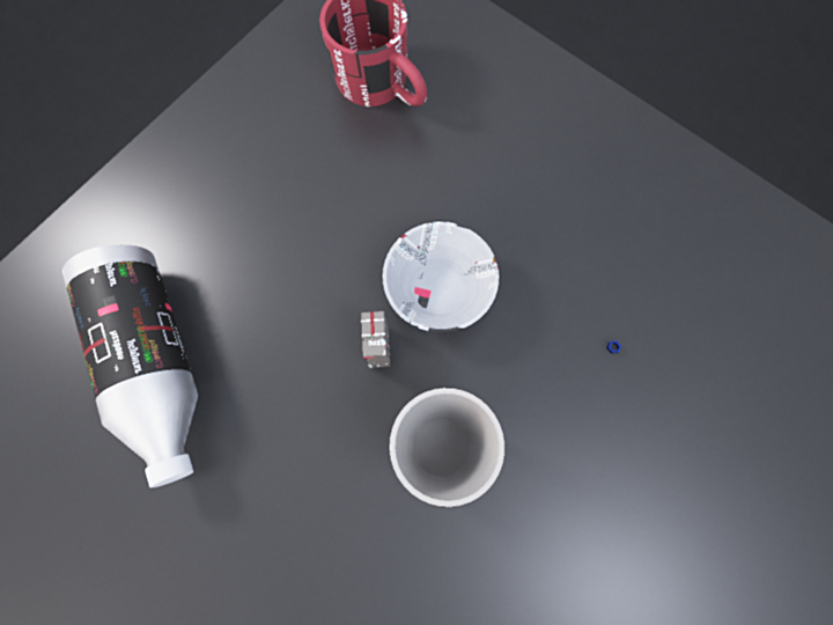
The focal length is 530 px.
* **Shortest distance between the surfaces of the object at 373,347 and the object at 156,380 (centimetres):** 13
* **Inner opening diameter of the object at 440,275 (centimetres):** 9
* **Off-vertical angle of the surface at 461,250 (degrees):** 29
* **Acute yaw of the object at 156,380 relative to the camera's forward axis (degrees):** 21
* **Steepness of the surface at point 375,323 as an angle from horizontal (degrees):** 0
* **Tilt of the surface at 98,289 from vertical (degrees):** 88
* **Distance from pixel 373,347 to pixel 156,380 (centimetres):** 16
